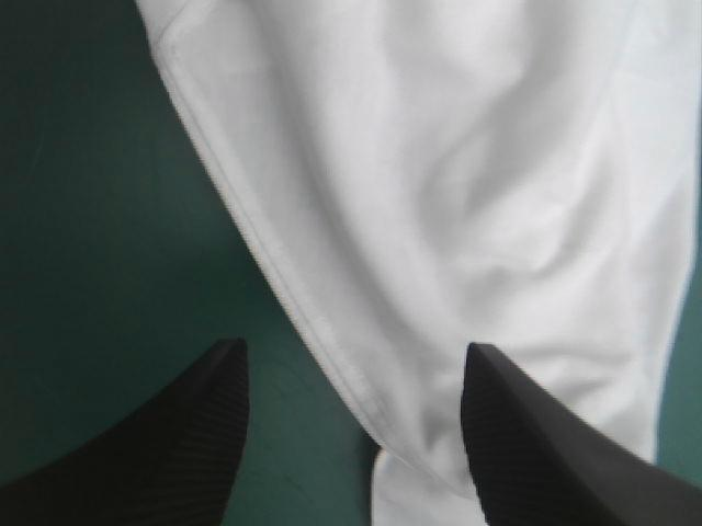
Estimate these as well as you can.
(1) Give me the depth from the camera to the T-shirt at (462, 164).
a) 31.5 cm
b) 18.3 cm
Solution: b) 18.3 cm
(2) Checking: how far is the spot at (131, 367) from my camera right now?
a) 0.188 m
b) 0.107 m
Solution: a) 0.188 m
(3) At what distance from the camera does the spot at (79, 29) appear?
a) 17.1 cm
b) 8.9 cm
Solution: a) 17.1 cm
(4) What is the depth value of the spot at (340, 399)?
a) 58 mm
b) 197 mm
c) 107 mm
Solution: b) 197 mm
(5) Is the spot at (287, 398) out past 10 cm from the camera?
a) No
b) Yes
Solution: b) Yes
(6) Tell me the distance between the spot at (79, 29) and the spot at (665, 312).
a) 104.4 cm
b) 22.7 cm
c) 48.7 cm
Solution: b) 22.7 cm
